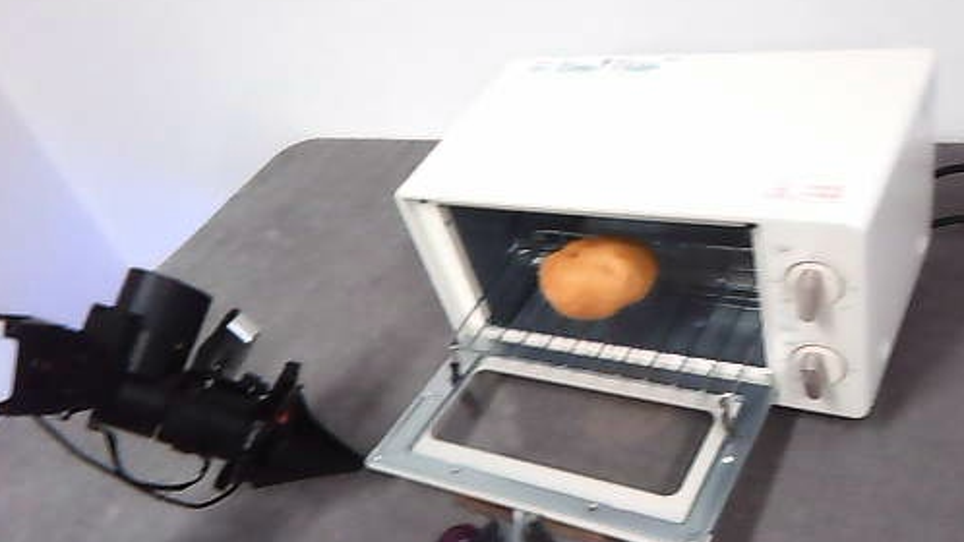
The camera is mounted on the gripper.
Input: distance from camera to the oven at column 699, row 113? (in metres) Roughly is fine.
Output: 0.64
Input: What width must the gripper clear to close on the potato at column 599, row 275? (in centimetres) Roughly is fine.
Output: 6
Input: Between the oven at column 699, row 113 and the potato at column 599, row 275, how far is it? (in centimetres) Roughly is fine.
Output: 14
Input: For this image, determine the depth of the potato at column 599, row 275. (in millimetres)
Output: 661
